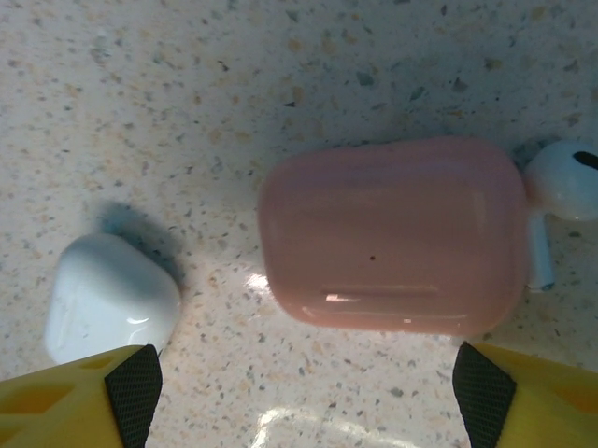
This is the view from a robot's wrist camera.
Prompt: is the white case at <111, 300> on the gripper's right side
Response: No

Prompt: is the pink case at <392, 248> on the gripper's right side
Response: Yes

Prompt: What's the remaining forward stroke to the white case at <111, 300> in centimetres?
Response: 2.3

Prompt: Is it an upward or downward move in the gripper's image to point at the pink case at <392, 248>?
Response: up

Prompt: Quick one: depth of the pink case at <392, 248> in centimetres?
Response: 7.7

